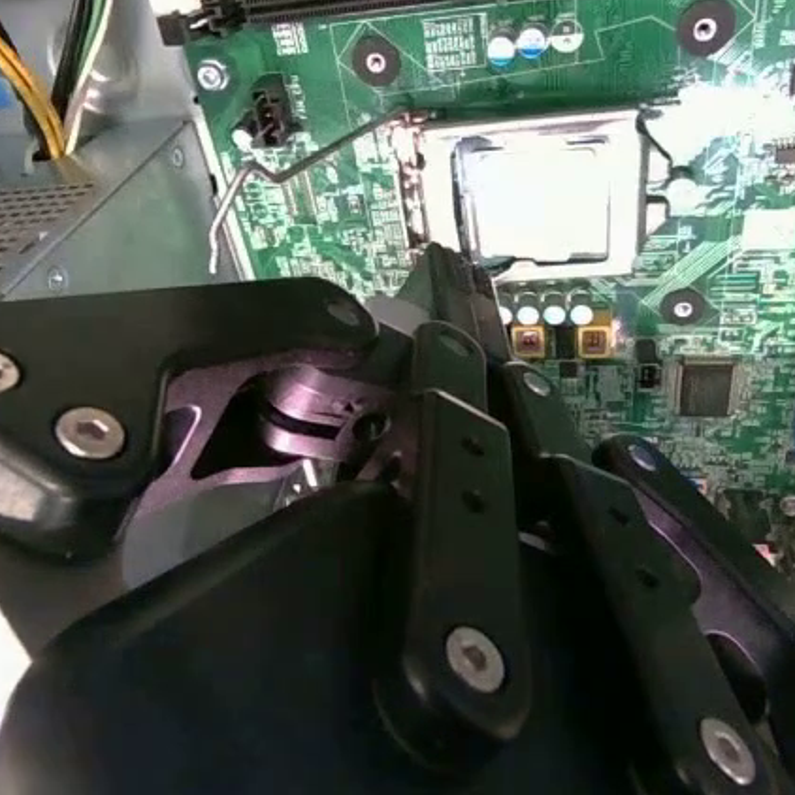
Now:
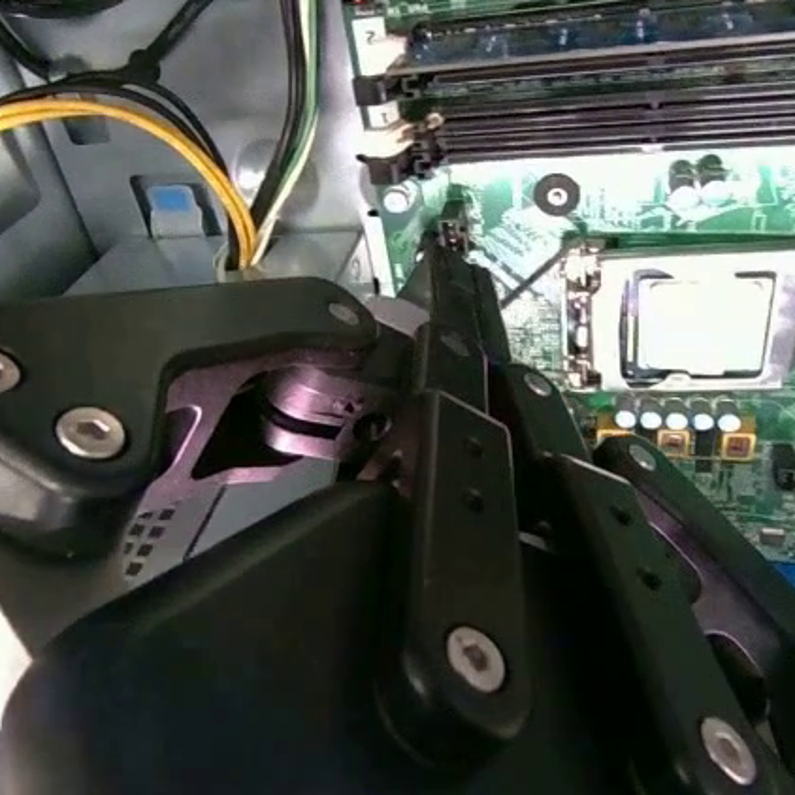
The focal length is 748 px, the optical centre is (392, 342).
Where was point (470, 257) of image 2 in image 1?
[297, 141]
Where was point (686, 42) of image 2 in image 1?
out of view
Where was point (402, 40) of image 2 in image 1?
out of view
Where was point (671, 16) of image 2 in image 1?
out of view
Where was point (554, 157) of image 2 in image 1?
[362, 11]
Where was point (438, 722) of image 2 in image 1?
on the gripper
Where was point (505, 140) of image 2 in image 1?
out of view
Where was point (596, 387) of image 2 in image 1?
hidden
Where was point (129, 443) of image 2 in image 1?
on the gripper
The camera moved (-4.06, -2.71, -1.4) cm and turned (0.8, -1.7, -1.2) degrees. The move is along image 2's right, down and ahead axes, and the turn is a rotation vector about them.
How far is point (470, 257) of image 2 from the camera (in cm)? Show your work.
Same point in image 1: (297, 141)
Lens distortion: small
With the camera's turn undone = (297, 141) rotated by (-0.8, 1.7, 1.2) degrees = (324, 151)
Parallax in x = 324 - 470 = -146 px
Pixels from centre = 324 - 392 = -68 px
Depth = (focal length * move right - pixels from centre * move ahead) / parallax = (748 * (-4.06) - (-68) * (-1.4)) / (-146) = (-3036.88 - 95.2) / (-146) = -3132.08 / (-146) = 21.5 cm
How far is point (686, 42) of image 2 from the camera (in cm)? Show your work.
Same point in image 1: out of view, so can't triangulate
Depth by eye: about 13.9 cm
